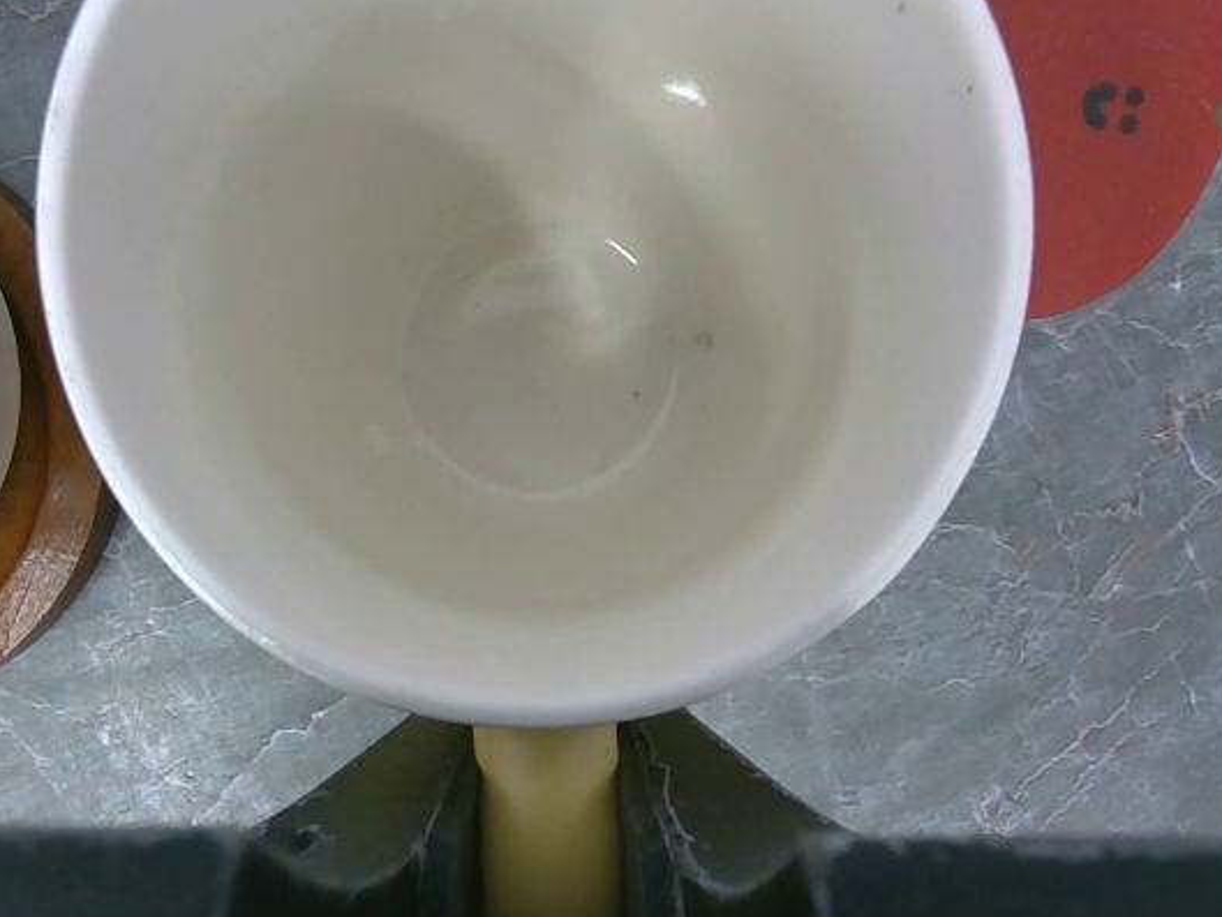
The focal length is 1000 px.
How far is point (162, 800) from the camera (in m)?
0.194
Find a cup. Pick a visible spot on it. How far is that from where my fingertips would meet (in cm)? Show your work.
Where the fingertips would meet: pixel (552, 649), depth: about 15.0 cm
Cup: pixel (537, 262), depth: about 13.2 cm
Forward = object depth - fingertip depth = 13.2 - 15.0 = -1.8 cm
Right of the fingertips: about -0.2 cm
Down from the fingertips: about -5.3 cm
Distance = sqrt(forward^2 + right^2 + down^2) = sqrt((-1.8)^2 + (-0.2)^2 + (-5.3)^2) = 5.6 cm
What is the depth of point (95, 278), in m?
0.082
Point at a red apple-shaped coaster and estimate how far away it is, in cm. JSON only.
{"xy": [1128, 47], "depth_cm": 19.0}
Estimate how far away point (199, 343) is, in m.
0.093
